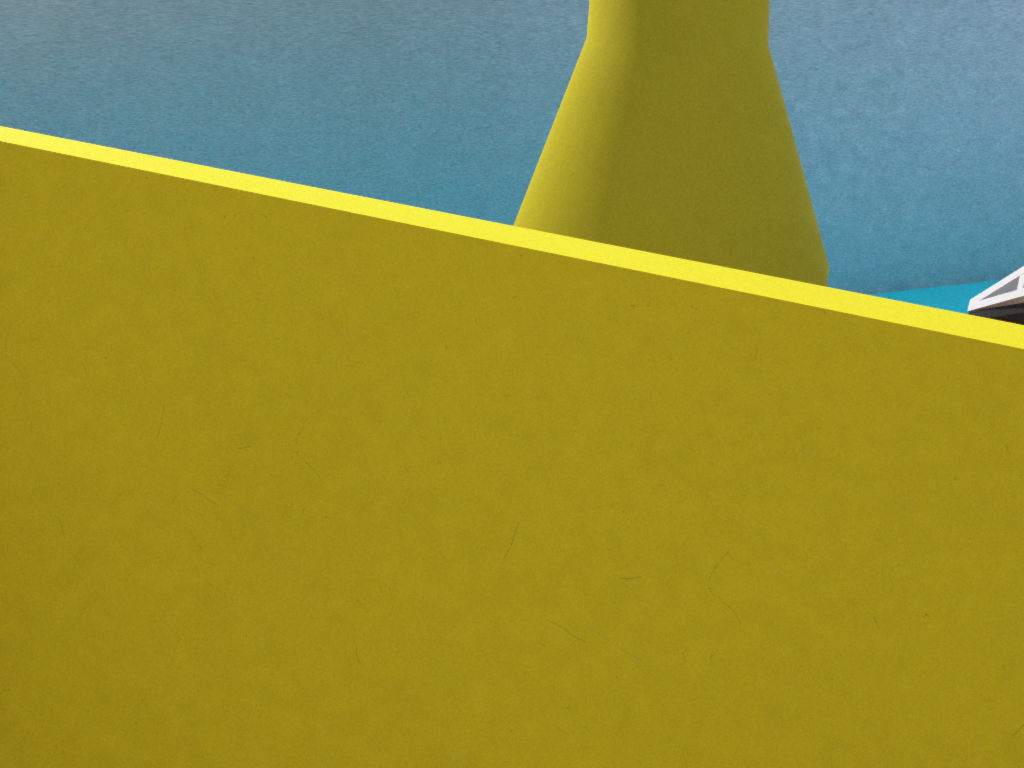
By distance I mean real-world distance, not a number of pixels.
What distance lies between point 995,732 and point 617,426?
4.7 centimetres

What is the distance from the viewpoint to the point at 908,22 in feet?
9.31

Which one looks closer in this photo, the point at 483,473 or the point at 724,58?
the point at 483,473

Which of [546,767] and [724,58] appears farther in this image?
[724,58]

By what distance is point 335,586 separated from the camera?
184mm

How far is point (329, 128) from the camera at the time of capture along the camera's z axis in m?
2.46

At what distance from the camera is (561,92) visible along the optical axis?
8.547ft

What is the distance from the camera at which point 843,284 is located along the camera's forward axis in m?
2.98

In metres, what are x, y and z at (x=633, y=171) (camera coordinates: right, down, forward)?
(0.020, -0.036, 0.246)

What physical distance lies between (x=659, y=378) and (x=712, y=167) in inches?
4.19

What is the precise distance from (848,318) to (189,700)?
12.0 centimetres

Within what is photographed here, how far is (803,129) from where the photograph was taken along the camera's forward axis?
2825mm

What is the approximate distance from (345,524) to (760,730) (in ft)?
0.19

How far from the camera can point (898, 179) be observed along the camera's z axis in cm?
295.0

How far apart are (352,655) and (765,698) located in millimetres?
59

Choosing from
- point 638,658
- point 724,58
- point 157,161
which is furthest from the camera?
point 724,58

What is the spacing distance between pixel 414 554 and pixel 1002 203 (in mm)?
3106

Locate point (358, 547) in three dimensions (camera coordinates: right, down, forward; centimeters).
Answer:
(-1.9, 2.0, 17.9)

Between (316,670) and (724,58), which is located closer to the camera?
(316,670)

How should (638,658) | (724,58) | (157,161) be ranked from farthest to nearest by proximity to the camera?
(724,58), (157,161), (638,658)

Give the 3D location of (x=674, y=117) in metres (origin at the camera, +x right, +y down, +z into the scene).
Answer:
(0.027, -0.044, 0.245)

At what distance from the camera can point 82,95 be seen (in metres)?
2.29

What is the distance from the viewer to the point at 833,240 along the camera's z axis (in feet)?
9.64
